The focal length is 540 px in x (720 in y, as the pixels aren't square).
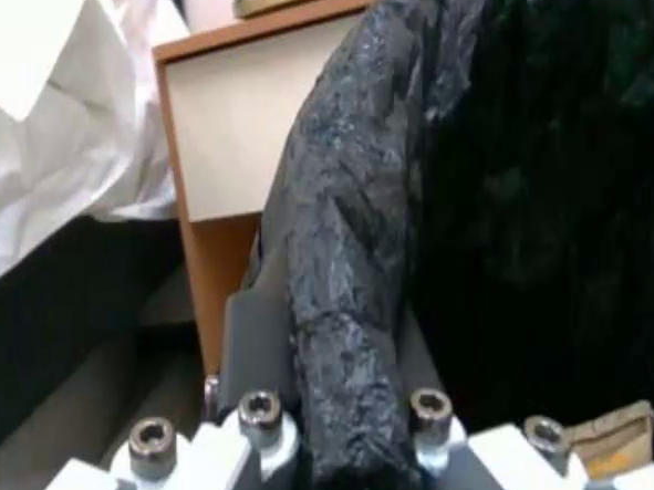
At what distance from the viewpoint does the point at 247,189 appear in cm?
64.8

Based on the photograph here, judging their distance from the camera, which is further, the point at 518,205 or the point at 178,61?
the point at 178,61

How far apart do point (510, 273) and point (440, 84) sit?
76 millimetres

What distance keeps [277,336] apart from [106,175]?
0.47 metres

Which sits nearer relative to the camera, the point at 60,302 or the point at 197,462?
the point at 197,462

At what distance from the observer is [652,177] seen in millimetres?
197

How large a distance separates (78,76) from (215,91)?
0.598 ft

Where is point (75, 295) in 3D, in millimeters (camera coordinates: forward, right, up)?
(591, -288, -44)

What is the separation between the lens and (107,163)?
52.1 centimetres

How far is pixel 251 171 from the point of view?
2.104 feet

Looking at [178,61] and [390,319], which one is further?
[178,61]

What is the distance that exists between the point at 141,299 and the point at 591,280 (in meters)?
0.65

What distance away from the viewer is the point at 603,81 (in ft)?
0.59

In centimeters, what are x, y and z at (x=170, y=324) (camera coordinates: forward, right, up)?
(107.5, -31.9, -12.3)

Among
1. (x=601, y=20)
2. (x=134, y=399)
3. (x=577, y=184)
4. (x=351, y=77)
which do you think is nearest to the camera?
(x=351, y=77)

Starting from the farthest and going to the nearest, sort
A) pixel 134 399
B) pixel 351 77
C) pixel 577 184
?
pixel 134 399 > pixel 577 184 > pixel 351 77

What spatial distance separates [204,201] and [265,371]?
22.91 inches

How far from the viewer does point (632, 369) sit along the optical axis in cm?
21.7

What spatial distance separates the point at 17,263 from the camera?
48.5 cm

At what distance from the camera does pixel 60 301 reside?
0.56 metres

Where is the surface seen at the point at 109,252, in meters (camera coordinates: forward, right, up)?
(0.655, -0.274, -0.007)

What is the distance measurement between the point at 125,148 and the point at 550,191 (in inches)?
17.52

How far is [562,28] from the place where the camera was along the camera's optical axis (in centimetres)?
16.8
